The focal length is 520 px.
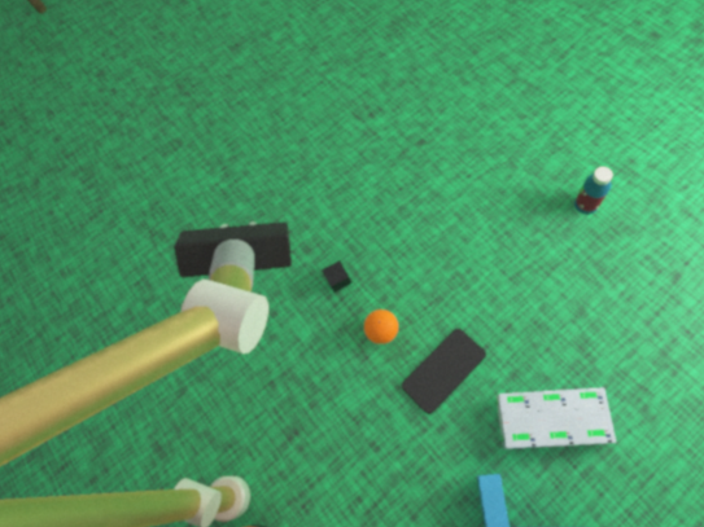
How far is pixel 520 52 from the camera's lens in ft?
3.927

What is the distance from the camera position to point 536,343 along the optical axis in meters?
0.952

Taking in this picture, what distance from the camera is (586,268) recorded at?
988 mm

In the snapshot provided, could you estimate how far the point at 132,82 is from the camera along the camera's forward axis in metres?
1.340

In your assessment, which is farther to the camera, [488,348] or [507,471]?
[488,348]

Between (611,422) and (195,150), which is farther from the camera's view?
(195,150)

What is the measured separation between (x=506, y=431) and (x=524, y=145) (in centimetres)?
60.1

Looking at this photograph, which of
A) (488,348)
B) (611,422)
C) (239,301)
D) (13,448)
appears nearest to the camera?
(13,448)

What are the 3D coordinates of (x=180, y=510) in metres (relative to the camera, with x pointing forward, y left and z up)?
(0.710, 0.230, -0.332)

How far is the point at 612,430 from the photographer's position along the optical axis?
0.843m

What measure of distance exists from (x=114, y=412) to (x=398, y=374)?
557 millimetres

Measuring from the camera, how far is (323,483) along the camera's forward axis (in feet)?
3.023

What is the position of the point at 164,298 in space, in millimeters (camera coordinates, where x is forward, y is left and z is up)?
(1100, 395, -73)

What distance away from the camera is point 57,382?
372mm

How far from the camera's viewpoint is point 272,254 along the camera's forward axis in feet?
1.991

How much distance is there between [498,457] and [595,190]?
51.5 centimetres

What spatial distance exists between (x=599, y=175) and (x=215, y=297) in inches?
30.10

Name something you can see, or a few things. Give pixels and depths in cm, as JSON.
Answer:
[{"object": "block", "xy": [494, 509], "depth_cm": 82.4}, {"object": "cube", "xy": [336, 276], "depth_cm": 101.5}, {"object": "box", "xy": [555, 418], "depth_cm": 86.3}, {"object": "bottle", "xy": [594, 190], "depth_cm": 94.9}]
